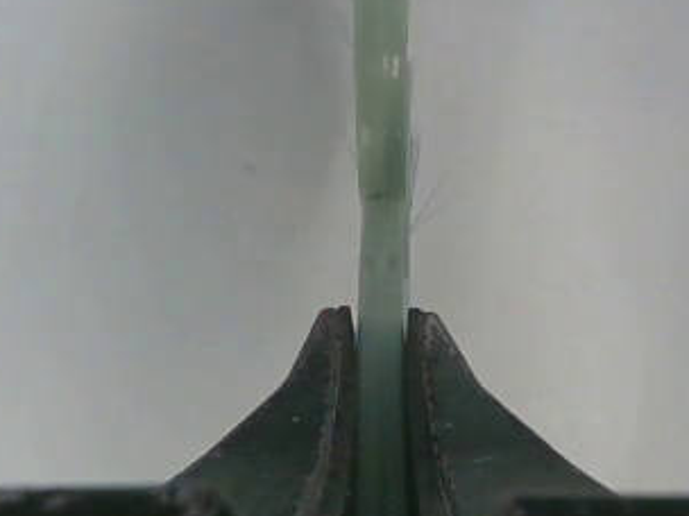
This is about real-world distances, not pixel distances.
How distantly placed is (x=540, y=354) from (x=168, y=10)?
9.83 inches

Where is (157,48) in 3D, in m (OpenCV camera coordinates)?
(-0.093, -0.105, 0.444)

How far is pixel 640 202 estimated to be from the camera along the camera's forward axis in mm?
417

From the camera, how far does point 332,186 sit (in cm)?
43.4

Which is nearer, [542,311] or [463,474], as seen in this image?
[463,474]

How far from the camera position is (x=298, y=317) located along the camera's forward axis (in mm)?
436

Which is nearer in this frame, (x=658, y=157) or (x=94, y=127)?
(x=658, y=157)

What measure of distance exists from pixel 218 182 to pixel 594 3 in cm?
20.3

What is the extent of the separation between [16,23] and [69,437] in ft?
0.688

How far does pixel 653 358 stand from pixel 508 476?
0.363m

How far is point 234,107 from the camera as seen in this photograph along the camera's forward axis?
1.443 ft

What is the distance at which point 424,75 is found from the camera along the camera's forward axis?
429 mm

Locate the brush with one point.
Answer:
[379, 21]

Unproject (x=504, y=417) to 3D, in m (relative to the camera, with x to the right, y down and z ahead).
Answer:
(0.018, 0.017, 0.097)

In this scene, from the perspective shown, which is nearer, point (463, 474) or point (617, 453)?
point (463, 474)

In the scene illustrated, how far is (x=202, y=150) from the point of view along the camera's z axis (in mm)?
441

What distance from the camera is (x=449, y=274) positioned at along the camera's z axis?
1.403 ft

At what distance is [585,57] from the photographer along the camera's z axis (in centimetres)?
42.0
